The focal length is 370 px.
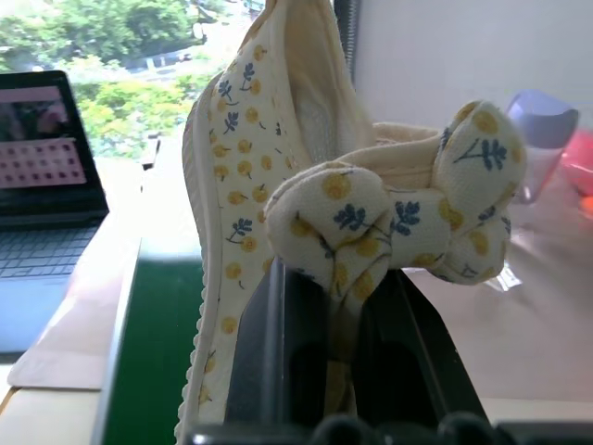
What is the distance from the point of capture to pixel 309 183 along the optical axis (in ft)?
0.20

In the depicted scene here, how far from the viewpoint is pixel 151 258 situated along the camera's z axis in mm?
349

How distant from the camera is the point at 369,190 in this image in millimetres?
61

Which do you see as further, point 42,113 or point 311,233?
point 42,113

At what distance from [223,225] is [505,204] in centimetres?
8.8

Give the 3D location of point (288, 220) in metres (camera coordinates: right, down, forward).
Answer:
(-0.001, -0.001, 0.062)

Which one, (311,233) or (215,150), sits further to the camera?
(215,150)

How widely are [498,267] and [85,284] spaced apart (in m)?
0.40

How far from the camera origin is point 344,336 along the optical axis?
0.227 feet

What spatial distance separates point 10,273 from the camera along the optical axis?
462mm

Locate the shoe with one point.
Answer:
[269, 185]

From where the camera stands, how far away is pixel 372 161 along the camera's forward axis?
0.243 ft

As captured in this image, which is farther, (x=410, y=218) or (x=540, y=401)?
(x=540, y=401)

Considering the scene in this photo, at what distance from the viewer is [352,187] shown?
6.1 cm

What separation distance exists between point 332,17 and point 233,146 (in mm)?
65

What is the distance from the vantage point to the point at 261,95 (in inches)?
5.48

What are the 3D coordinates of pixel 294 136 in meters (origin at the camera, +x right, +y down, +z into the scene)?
(-0.001, -0.032, 0.133)

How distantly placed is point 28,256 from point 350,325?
564mm
